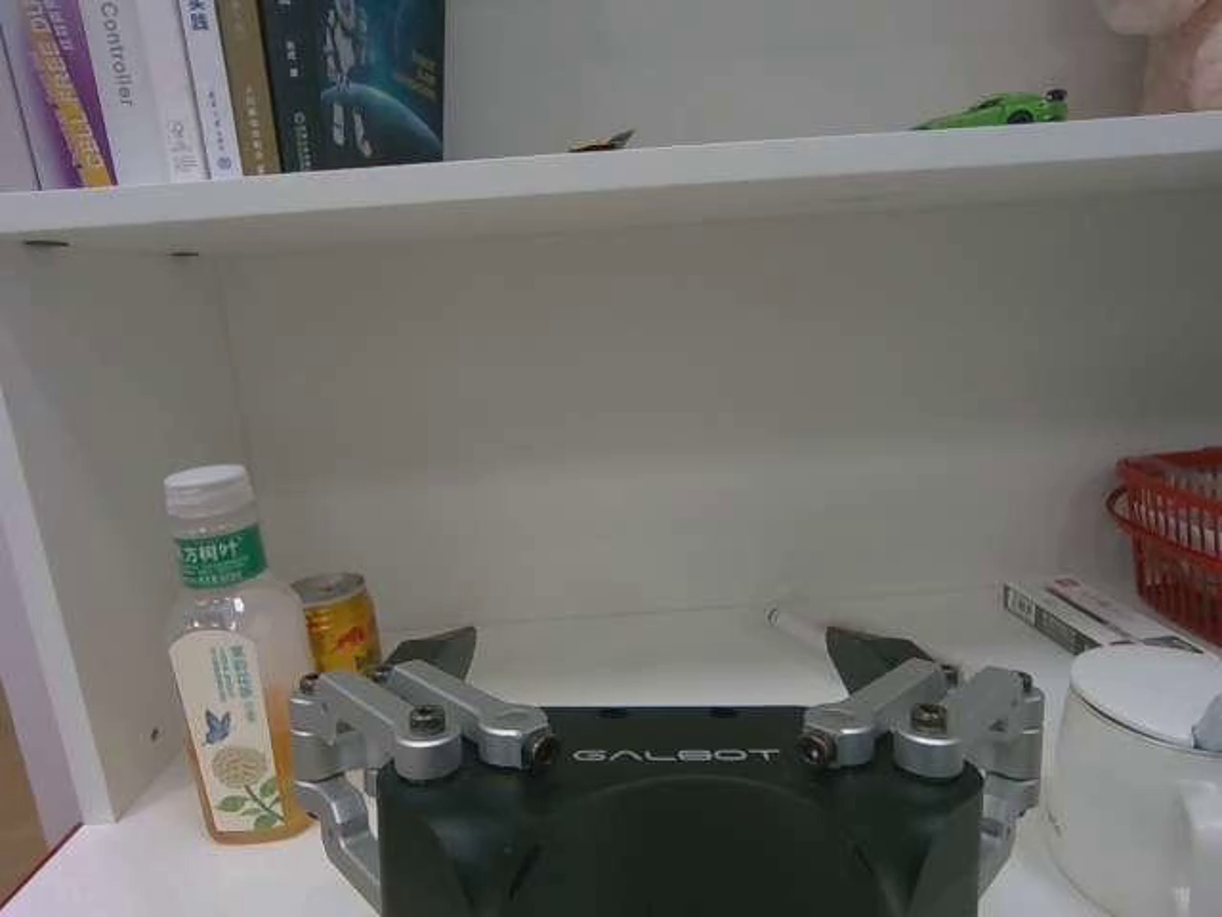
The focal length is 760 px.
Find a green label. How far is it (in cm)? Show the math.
Location: (218, 562)
Opposite edges: (217, 538), (226, 585)
Size in the image = √((226 - 217)² + (585 - 538)²) = 48 px
True size ≈ 2.5 cm
Distance = focal length · true size / size in the image = 760 · 2.5 / 48 = 39.6 cm
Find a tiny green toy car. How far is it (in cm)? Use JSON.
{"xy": [1012, 106], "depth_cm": 39.7}
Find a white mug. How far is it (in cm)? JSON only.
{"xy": [1135, 793], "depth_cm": 31.1}
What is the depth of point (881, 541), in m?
0.658
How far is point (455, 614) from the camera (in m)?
0.664
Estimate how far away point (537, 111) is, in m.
0.570
